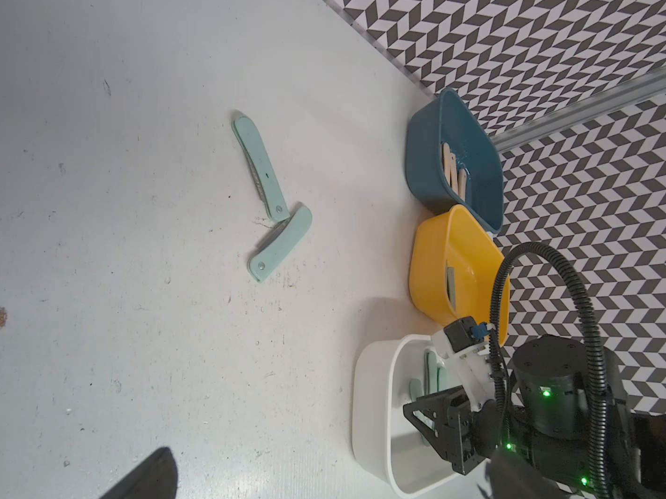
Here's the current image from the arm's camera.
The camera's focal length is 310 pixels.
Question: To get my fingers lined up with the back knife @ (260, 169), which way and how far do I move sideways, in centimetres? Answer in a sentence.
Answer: Relative to the jaws, the side-to-side position of the back knife @ (260, 169) is 5.8 cm left.

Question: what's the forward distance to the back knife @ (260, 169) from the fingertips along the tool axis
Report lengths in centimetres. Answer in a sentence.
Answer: Counting only the direction the gripper points, the back knife @ (260, 169) is ahead of the jaw tips by 26.6 cm.

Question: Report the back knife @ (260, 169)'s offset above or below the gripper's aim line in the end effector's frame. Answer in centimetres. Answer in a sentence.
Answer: For the arm to point straight at the back knife @ (260, 169), its up/down shift in the gripper's own frame is 3.7 cm up.

